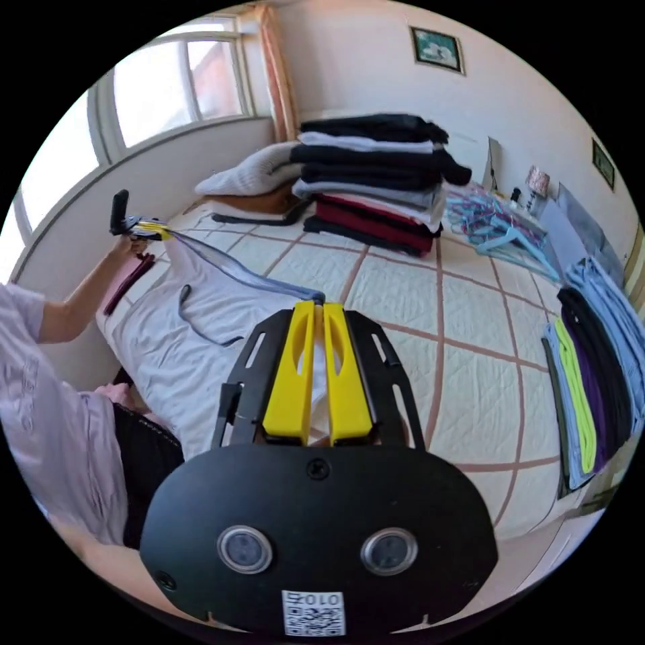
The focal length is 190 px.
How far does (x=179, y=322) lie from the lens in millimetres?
358

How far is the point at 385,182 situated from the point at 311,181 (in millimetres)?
186

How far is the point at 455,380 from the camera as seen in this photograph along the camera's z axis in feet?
0.83

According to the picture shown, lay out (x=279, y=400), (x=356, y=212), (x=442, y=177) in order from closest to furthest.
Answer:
1. (x=279, y=400)
2. (x=442, y=177)
3. (x=356, y=212)

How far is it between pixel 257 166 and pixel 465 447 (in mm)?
778

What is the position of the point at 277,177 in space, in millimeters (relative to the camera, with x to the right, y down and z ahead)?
(-135, -458, 452)

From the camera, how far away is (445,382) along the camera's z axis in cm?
25.3

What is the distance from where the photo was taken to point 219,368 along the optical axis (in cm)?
29.7

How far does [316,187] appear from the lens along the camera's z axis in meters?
0.38

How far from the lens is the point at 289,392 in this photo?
0.231ft

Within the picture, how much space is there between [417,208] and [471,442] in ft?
1.41

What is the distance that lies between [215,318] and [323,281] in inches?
9.51

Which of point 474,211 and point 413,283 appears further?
point 474,211

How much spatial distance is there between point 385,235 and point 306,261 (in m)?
0.20

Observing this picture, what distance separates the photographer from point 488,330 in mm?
293

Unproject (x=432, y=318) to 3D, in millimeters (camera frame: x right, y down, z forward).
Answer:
(209, -19, 320)

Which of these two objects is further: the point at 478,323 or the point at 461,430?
the point at 478,323

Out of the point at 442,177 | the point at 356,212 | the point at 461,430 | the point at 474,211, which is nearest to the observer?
the point at 461,430

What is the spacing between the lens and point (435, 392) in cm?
24.8

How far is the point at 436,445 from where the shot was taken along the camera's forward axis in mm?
206

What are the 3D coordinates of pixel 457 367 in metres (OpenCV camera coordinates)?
(0.226, 0.065, 0.263)

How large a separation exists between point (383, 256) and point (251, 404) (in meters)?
0.46
